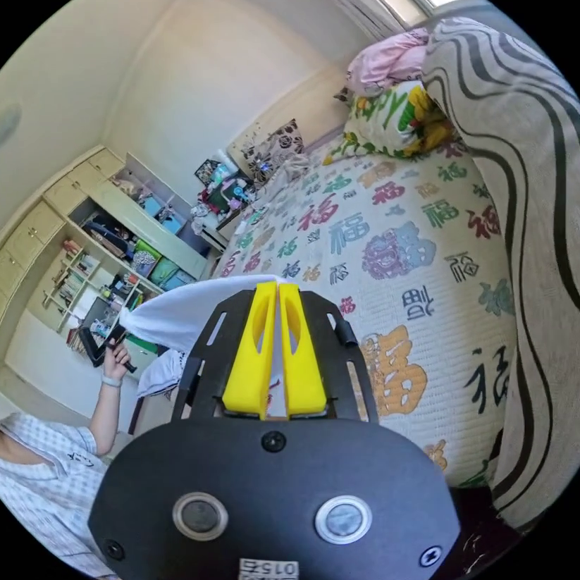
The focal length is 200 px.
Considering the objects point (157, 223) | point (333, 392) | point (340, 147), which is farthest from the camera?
point (157, 223)

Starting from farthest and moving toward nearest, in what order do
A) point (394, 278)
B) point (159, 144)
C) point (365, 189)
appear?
1. point (159, 144)
2. point (365, 189)
3. point (394, 278)

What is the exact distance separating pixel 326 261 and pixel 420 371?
1.598 feet

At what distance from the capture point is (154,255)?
2.851m

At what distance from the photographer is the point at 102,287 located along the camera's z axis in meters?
2.450

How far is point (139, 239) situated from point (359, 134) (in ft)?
11.275

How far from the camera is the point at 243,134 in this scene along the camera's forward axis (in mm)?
2072

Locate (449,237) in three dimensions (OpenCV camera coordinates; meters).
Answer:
(0.458, -0.146, 0.449)

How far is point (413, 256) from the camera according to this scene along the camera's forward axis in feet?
1.636

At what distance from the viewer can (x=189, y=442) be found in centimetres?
4.1

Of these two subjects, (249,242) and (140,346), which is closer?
(249,242)

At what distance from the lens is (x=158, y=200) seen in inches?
122.91

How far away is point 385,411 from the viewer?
0.337 meters

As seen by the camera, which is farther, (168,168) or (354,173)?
(168,168)

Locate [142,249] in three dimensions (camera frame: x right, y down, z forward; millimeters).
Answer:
(-2481, -680, 2733)

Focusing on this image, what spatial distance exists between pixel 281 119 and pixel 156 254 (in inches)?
109.96

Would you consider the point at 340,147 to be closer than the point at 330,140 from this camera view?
Yes

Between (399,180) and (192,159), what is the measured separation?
3.037 metres

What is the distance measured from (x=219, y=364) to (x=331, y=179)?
4.357 ft

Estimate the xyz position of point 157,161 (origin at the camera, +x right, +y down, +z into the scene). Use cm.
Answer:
(-219.2, -217.6, 245.2)

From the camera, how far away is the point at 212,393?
60 millimetres

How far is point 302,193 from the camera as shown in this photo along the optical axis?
1.333 metres

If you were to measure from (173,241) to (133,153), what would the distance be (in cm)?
182.3
